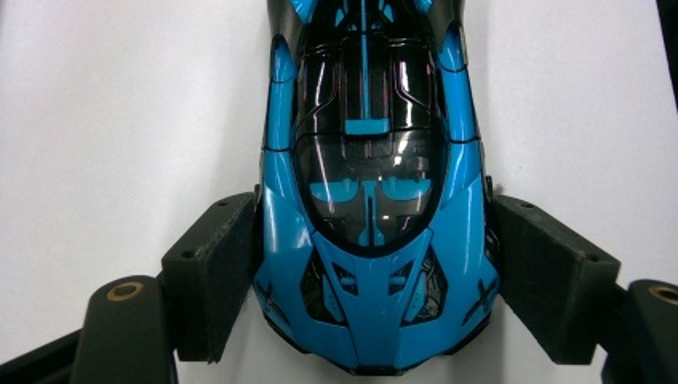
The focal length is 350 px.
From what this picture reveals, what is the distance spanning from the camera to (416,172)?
82 mm

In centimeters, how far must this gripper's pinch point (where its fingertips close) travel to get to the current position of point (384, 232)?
2.8

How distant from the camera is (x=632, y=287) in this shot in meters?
0.062

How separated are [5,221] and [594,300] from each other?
19.0 cm

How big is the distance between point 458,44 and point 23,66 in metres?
0.185

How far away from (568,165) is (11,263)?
20.3 centimetres

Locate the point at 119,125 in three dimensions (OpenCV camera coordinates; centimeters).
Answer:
(-9.0, -2.7, 14.1)

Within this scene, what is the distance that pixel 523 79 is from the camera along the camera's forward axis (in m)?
0.127

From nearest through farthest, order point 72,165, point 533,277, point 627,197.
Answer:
point 533,277, point 627,197, point 72,165

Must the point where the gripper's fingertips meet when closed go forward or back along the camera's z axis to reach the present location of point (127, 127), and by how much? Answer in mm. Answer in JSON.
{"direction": "forward", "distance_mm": 26}

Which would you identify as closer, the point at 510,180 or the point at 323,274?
the point at 323,274

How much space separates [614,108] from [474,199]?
82 mm

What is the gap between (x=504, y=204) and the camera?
3.30 inches

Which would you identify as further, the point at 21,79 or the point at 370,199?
the point at 21,79

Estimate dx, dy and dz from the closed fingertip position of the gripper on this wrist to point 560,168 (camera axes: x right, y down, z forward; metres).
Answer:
(0.065, -0.015, 0.003)

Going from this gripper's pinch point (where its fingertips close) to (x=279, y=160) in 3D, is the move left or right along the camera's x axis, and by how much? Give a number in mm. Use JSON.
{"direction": "left", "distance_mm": 25}

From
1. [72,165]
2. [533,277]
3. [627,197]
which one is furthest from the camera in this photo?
[72,165]

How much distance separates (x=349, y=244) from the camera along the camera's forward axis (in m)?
0.080

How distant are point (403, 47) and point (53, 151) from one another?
14.5 centimetres

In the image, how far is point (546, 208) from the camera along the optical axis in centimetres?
11.3

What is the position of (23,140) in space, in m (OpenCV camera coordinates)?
(-0.132, -0.022, 0.143)

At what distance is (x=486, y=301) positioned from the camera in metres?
0.076

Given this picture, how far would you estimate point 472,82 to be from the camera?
0.129 meters

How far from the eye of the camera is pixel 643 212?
0.359 ft

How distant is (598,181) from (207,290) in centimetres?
12.3

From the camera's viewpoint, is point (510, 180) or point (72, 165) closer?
point (510, 180)

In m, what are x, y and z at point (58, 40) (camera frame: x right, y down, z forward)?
(-0.128, -0.069, 0.156)
